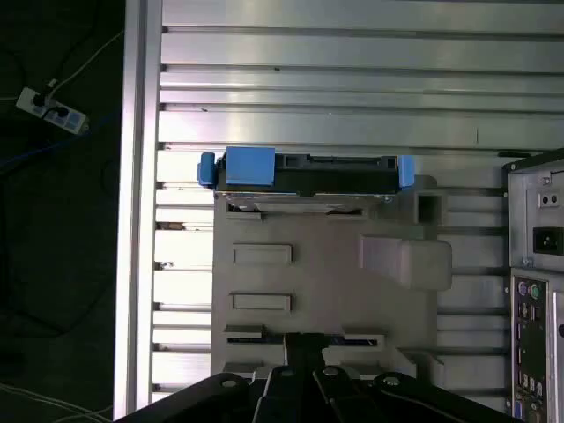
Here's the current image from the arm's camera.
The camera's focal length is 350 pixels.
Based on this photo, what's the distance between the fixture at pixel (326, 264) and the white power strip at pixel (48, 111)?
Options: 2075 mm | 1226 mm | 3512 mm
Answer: 1226 mm
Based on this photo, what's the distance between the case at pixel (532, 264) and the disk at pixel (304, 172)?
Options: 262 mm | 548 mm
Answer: 262 mm
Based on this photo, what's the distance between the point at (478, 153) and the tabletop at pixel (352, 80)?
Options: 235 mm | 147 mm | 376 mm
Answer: 147 mm
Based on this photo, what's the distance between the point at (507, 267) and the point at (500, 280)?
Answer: 15 mm.
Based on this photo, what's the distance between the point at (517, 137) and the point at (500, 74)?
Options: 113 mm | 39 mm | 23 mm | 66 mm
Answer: 66 mm
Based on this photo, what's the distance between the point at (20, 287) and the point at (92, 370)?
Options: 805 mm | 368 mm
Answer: 368 mm
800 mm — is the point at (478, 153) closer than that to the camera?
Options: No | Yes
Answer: Yes
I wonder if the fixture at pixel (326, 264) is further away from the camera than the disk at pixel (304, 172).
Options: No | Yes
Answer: Yes
